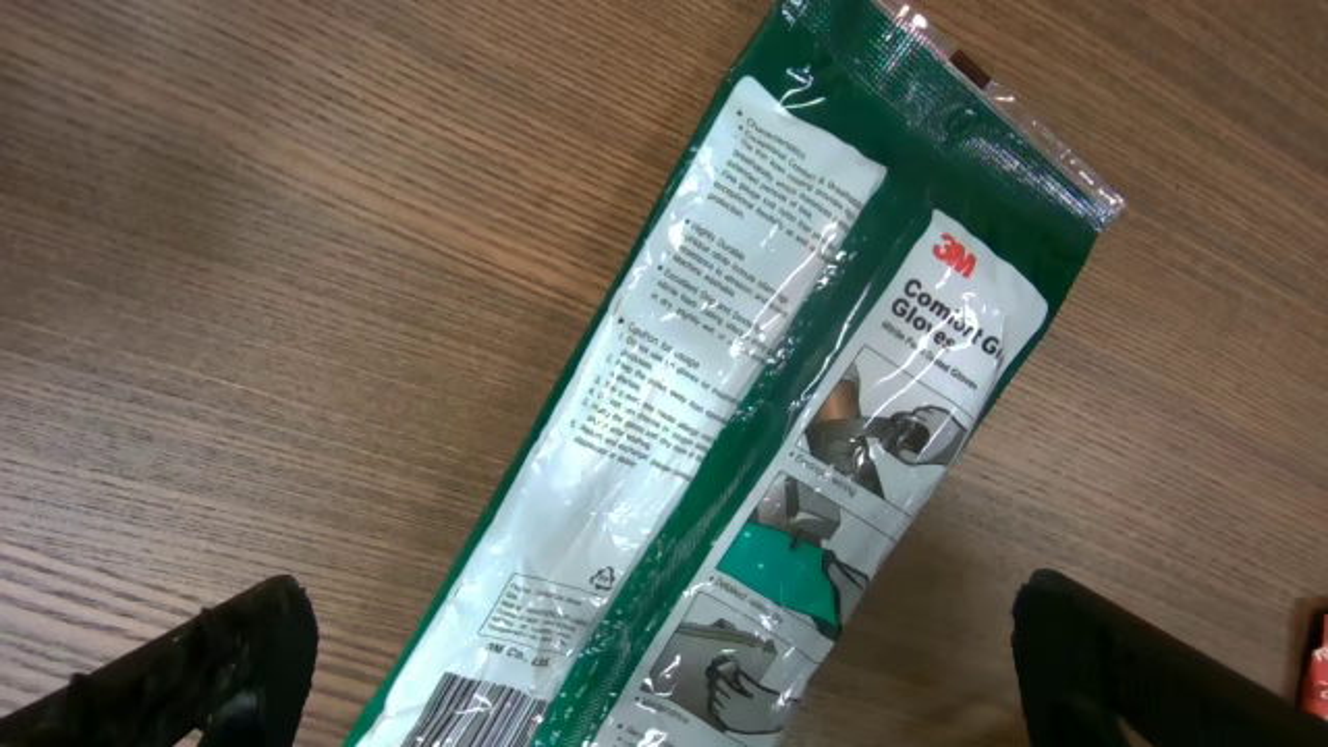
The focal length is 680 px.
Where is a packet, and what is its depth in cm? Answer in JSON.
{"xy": [878, 220], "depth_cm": 20.1}
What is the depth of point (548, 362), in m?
0.205
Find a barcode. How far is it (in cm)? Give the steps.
Pixel: (482, 714)
Opposite edges: (426, 709), (542, 709)
Apparent span = 542 - 426 = 116 px
Physical span: about 3.5 cm
Distance from the camera = focal length * physical span / apparent span = 680 * 3.5 / 116 = 20.5 cm
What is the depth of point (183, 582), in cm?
19.7
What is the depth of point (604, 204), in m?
0.200
